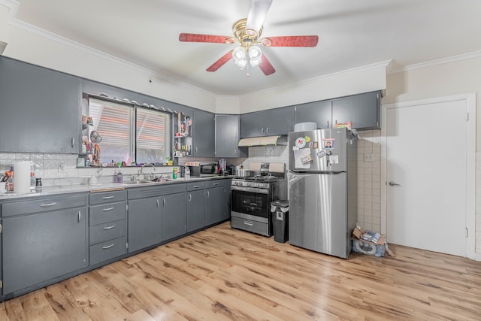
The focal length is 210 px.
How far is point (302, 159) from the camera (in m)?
3.049
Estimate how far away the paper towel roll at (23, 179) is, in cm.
204.9
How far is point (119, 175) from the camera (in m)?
3.074
